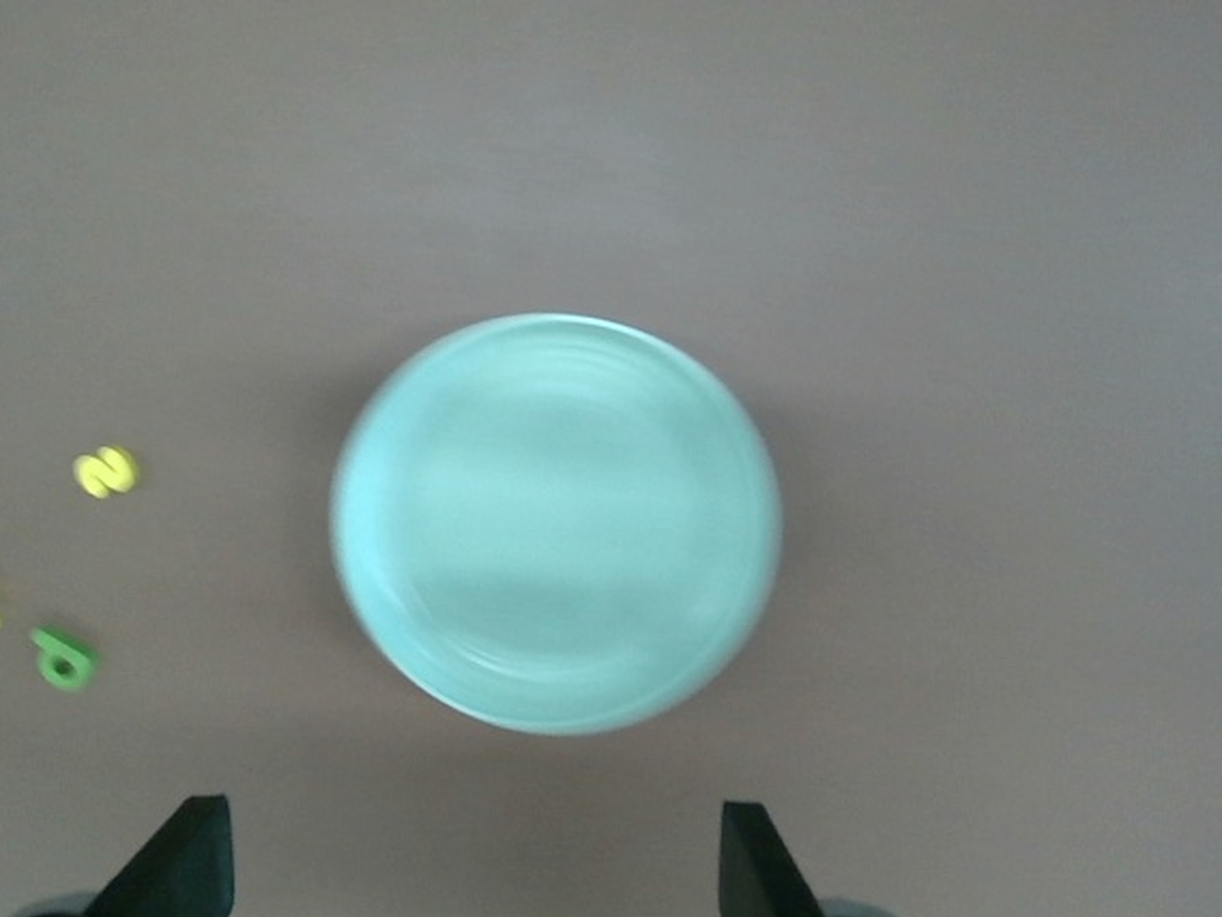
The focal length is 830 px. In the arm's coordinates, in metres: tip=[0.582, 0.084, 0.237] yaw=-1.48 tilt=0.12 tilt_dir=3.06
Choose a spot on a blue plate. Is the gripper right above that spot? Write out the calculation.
Blue plate: pixel (557, 514)
Where the gripper would land: (522, 524)
Gap right in the picture ≈ 0.017 m
Gap up in the picture ≈ 0.006 m
Picture right, in the arm's axes = (cos(yaw), sin(yaw)) = (cos(-1.48), sin(-1.48)) = (0.091, -0.996)
Picture up, in the arm's axes = (-sin(yaw), cos(yaw)) = (0.996, 0.091)
Move = gap right · picture right + gap up · picture up = 0.017 · (0.091, -0.996) + 0.006 · (0.996, 0.091) = (0.008, -0.016) m
Target = tip + move = (0.582, 0.084) + (0.008, -0.016) = (0.590, 0.068) m
Length of the move = √(0.008² + (-0.016)²) = 0.018 m
Lined up (within 0.02 m)? 0.018 < 0.02, so yes
